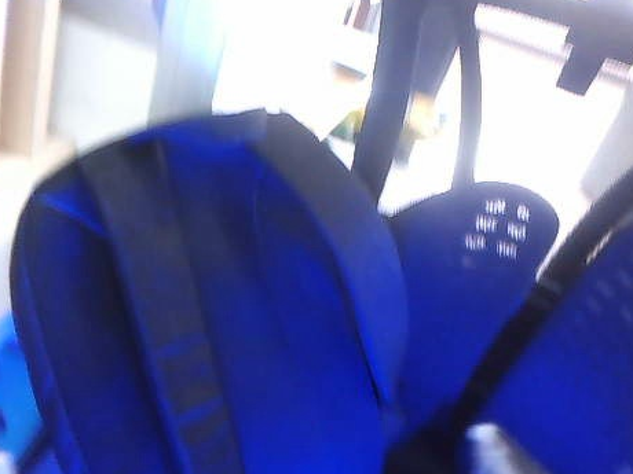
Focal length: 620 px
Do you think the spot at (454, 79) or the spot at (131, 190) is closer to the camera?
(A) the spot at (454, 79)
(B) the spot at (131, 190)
B
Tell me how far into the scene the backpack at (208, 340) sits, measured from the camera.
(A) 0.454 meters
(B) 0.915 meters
A
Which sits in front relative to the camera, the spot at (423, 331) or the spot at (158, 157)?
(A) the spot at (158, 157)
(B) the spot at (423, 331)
A
